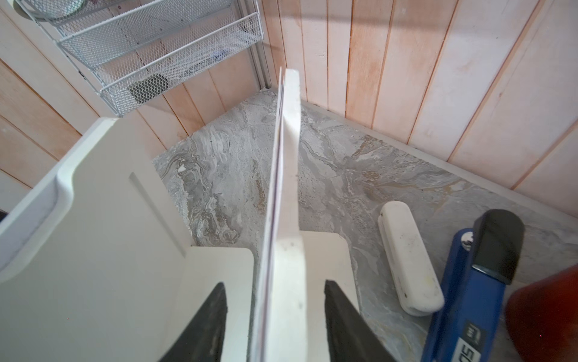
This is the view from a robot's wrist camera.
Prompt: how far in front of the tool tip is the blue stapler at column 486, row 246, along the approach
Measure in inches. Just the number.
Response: 2.9

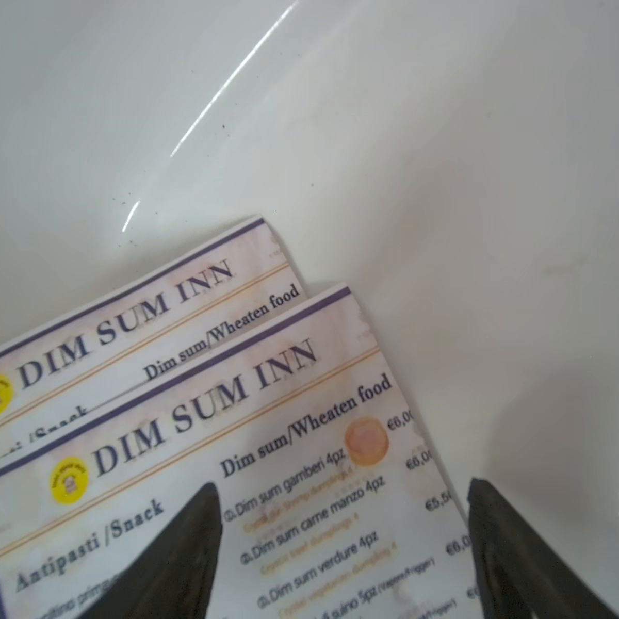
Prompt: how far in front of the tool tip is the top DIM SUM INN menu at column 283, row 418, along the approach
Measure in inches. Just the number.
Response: 1.0

